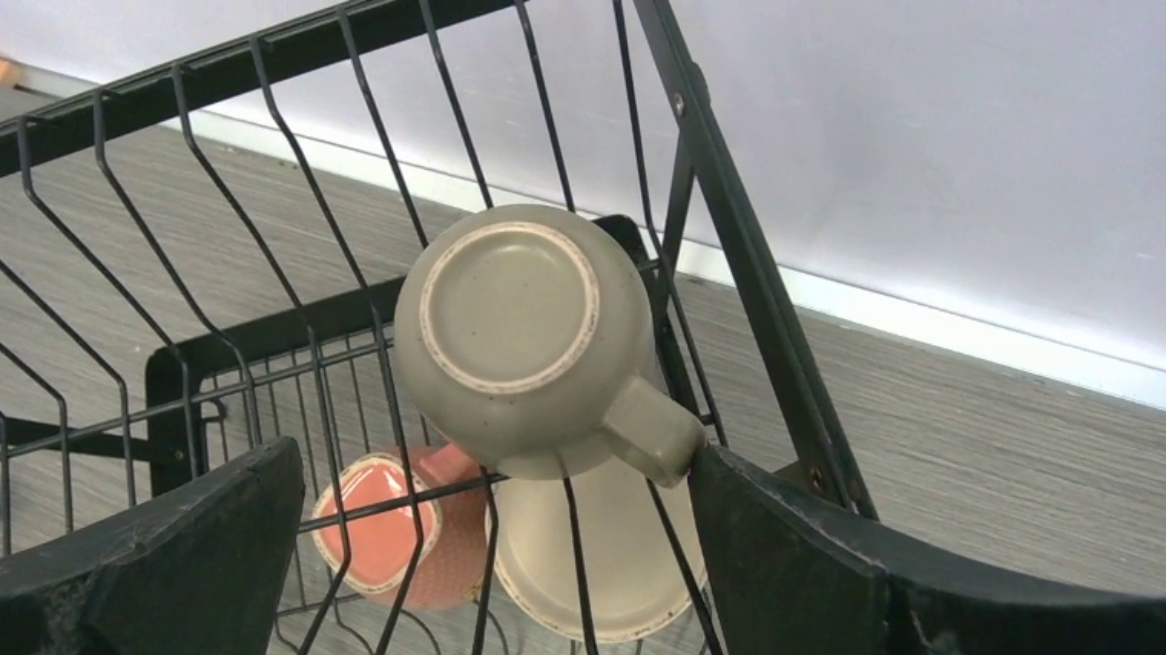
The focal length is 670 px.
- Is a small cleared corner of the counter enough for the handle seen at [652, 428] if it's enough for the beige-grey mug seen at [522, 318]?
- Yes.
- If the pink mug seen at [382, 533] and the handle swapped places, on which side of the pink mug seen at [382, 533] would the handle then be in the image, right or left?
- Left.
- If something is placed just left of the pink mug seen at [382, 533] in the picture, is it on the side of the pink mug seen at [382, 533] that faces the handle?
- No.
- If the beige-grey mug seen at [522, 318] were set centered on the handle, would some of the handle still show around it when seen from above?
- No.
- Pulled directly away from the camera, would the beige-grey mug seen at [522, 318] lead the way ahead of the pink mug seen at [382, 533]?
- No.
